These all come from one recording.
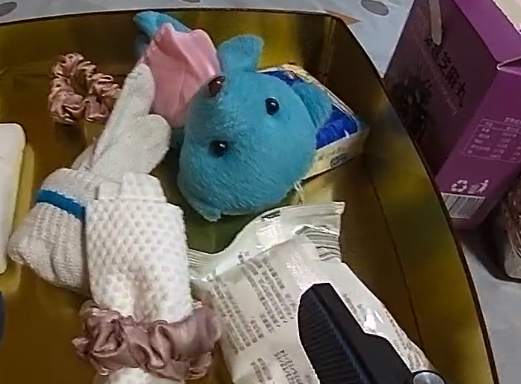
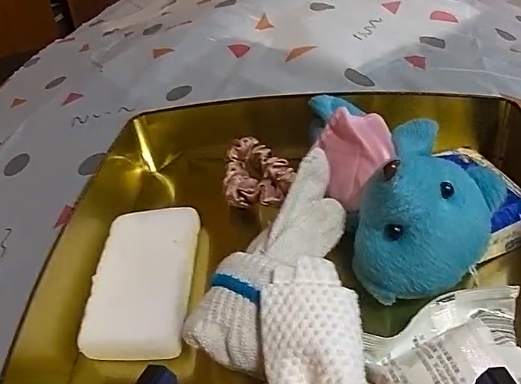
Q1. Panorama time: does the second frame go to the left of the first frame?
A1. Yes

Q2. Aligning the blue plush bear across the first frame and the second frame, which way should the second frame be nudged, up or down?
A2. Up

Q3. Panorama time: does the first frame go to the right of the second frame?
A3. Yes

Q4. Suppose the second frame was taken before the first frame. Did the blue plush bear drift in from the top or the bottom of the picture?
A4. The bottom

